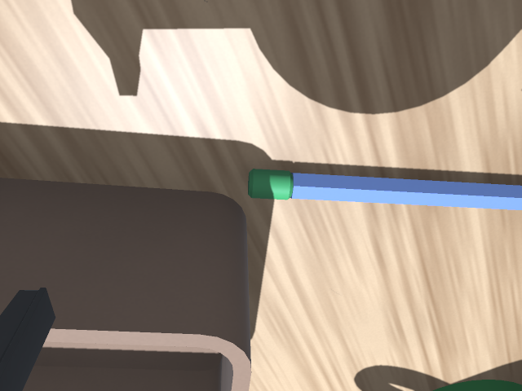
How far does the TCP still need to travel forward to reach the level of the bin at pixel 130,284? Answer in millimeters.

18 millimeters or so.

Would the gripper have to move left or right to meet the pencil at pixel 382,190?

Easy: right.

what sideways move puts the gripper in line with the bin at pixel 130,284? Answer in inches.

Roughly 1.6 inches left for the bin at pixel 130,284.

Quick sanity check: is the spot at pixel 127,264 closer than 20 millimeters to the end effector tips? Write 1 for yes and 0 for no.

0

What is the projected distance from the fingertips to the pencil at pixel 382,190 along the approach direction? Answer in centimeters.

5.4 centimeters.

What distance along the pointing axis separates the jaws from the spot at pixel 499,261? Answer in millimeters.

The spot at pixel 499,261 is 63 millimeters ahead.

